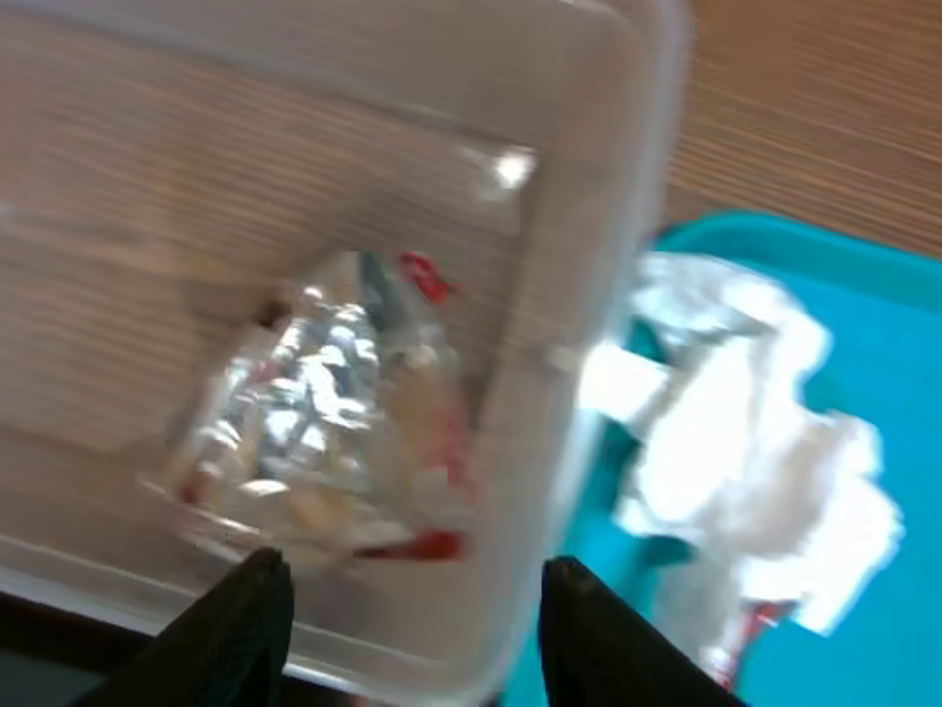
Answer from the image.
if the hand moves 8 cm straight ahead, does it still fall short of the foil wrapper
Yes
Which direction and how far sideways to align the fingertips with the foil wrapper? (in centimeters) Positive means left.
3.6
